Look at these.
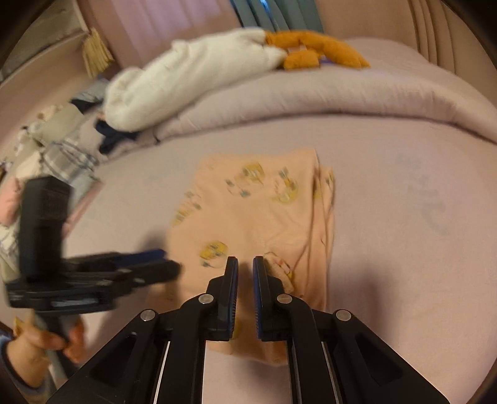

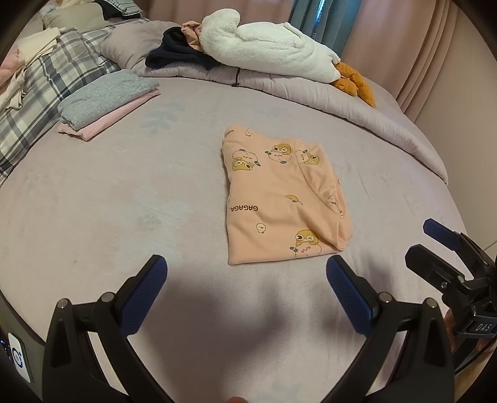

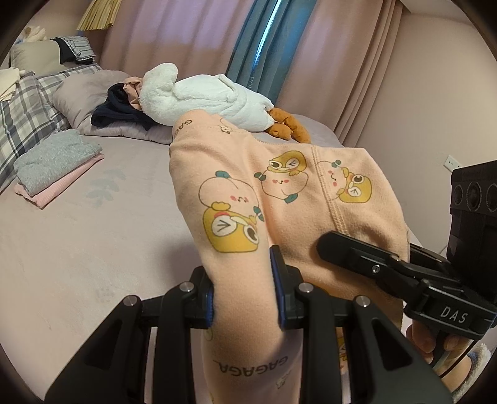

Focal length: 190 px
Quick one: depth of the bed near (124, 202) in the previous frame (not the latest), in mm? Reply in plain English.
From the lens, the bed near (124, 202) in the previous frame (not the latest) is about 230 mm away.
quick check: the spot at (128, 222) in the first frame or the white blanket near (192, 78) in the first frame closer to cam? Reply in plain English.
Between the spot at (128, 222) in the first frame and the white blanket near (192, 78) in the first frame, the lens is nearest to the spot at (128, 222) in the first frame.
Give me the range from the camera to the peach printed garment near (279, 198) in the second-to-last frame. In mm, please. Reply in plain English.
The peach printed garment near (279, 198) in the second-to-last frame sits 245 mm from the camera.
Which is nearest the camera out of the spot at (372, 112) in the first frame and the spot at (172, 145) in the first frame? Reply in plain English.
Looking at the spot at (372, 112) in the first frame and the spot at (172, 145) in the first frame, what sits nearer the lens is the spot at (372, 112) in the first frame.
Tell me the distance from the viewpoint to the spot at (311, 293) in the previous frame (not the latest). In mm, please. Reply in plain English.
From where the picture was taken, the spot at (311, 293) in the previous frame (not the latest) is about 206 mm away.
